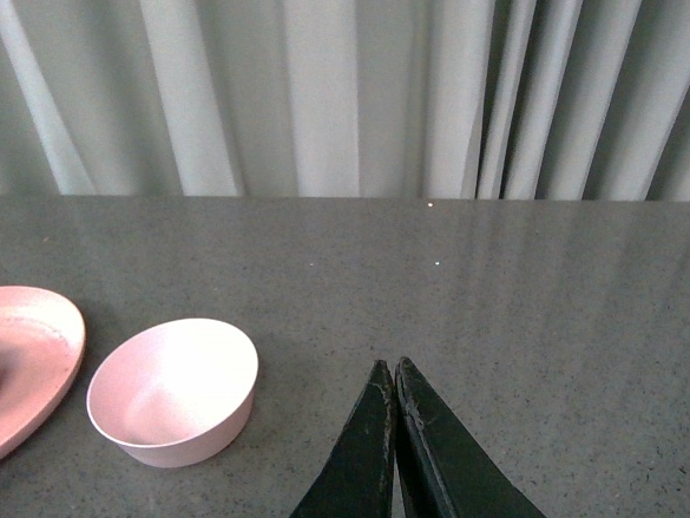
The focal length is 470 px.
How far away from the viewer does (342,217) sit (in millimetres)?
655

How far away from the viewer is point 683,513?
29.6 cm

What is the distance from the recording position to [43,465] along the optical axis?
1.096ft

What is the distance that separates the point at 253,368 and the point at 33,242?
0.416 metres

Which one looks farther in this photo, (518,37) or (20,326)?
(518,37)

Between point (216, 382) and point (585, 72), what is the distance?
21.64 inches

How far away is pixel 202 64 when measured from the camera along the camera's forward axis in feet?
1.969

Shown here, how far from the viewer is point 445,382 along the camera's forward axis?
0.394 meters

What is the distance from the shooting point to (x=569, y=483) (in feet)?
1.034

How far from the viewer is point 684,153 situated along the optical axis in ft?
2.083

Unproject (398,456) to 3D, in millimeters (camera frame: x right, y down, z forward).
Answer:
(10, 38, 89)

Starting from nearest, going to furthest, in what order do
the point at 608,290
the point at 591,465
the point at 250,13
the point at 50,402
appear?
the point at 591,465 < the point at 50,402 < the point at 608,290 < the point at 250,13

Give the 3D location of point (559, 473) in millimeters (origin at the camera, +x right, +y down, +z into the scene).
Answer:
(151, 151, 321)

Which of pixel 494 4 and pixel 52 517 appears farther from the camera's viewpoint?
pixel 494 4

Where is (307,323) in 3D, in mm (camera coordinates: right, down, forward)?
(-37, 64, 461)

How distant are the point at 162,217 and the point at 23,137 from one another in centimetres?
25.4

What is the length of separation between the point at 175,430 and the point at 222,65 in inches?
18.27

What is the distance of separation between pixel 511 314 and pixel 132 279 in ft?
1.353

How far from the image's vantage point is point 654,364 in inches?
16.09

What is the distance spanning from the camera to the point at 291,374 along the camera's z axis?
1.328 ft

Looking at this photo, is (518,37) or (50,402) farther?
(518,37)

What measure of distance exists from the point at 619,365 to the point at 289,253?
0.367m

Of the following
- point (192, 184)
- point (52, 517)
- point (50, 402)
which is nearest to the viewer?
point (52, 517)
